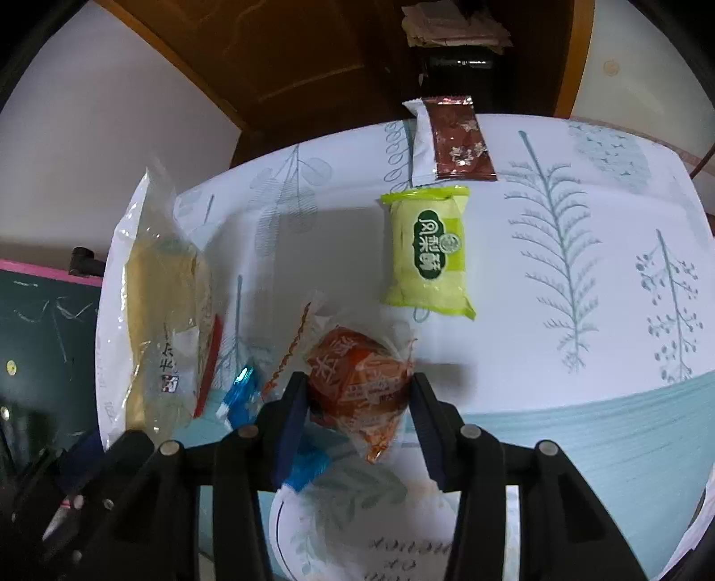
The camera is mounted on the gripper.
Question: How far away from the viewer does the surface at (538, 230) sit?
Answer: 12.6 cm

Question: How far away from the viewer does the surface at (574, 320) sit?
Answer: 11.3 cm

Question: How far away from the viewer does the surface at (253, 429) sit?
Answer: 7.7 cm

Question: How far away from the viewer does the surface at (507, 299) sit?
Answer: 12.7 cm

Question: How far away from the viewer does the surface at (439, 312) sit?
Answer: 13.5 cm

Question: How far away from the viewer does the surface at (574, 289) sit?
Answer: 11.5 cm

